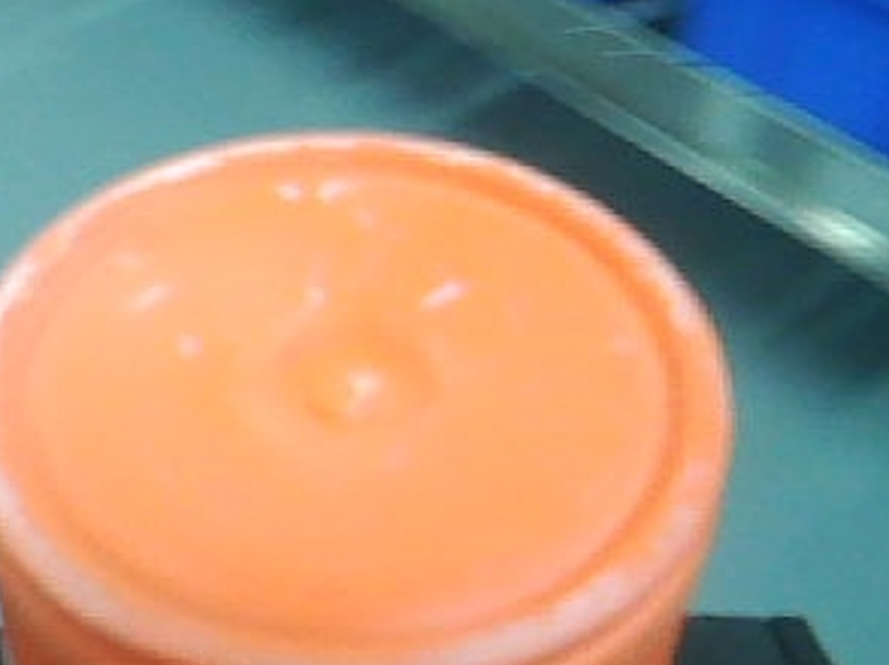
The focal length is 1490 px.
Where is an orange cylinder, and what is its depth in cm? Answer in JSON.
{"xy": [352, 479], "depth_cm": 8.9}
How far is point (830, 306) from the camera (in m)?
1.705
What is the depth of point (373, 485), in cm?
8.9
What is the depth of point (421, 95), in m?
2.084
